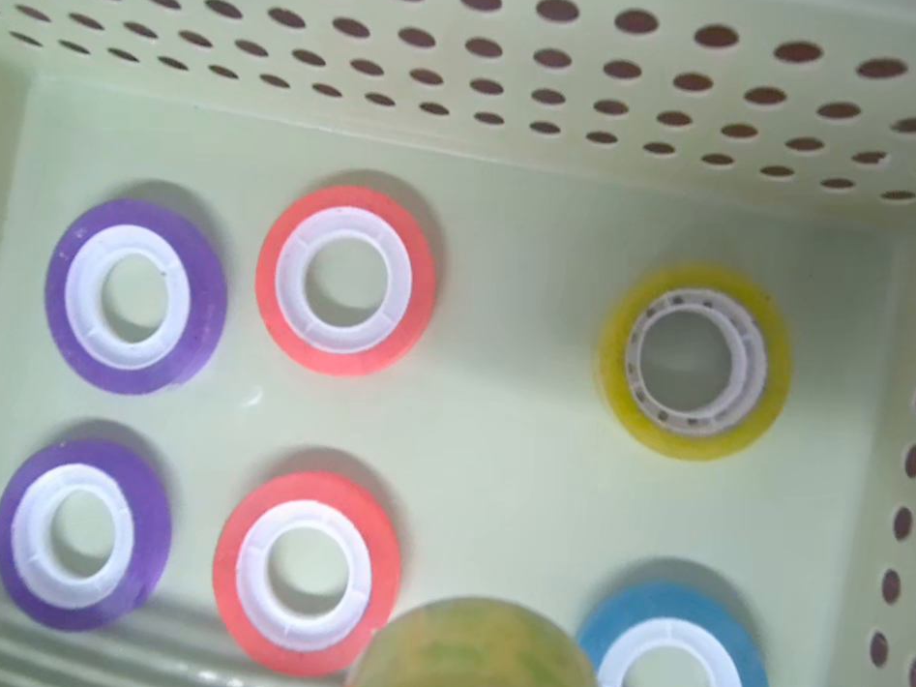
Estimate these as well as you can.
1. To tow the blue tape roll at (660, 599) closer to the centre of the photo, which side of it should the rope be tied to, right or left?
Left.
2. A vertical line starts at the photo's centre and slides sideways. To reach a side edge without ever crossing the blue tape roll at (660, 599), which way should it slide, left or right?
Left.
